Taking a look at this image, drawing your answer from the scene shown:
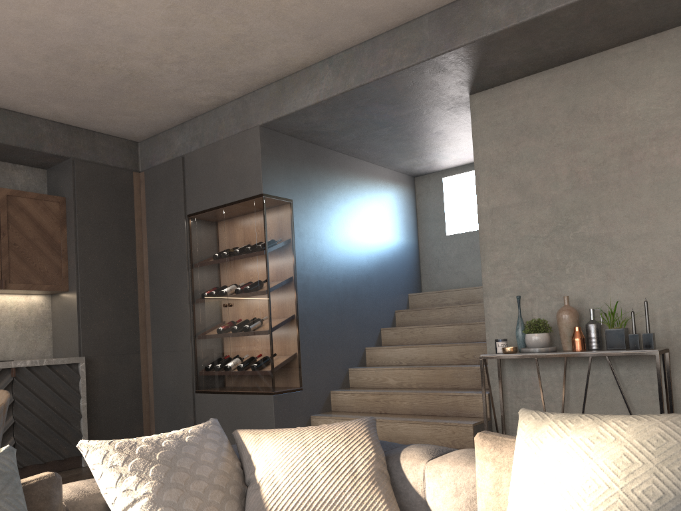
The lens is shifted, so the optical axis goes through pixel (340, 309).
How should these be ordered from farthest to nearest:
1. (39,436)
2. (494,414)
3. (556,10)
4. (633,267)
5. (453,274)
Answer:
1. (453,274)
2. (39,436)
3. (494,414)
4. (633,267)
5. (556,10)

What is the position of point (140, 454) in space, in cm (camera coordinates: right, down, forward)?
(-59, 42, 172)

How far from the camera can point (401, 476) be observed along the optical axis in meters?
1.92

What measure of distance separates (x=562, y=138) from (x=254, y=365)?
2.88 m

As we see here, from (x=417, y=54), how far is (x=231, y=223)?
208cm

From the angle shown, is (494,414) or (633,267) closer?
(633,267)

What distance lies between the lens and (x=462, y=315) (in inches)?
223

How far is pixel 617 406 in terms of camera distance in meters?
3.77

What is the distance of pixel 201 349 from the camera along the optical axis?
5.28 m

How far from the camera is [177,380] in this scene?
5.44 metres

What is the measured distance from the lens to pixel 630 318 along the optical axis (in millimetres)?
3725

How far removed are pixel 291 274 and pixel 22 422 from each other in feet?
8.14

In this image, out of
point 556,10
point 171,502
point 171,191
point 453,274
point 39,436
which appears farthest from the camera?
point 453,274

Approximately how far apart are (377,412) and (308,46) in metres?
2.88

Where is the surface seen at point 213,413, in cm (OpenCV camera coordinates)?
(-112, 91, 515)

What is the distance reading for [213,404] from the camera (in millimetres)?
5144

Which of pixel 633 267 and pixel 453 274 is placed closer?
pixel 633 267

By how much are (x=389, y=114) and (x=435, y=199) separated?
1.93 m

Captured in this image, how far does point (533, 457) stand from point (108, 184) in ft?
16.8

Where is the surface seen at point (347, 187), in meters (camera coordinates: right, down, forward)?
(0.07, -1.17, 5.66)

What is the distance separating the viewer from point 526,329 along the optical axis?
4.15 metres

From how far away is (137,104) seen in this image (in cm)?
496
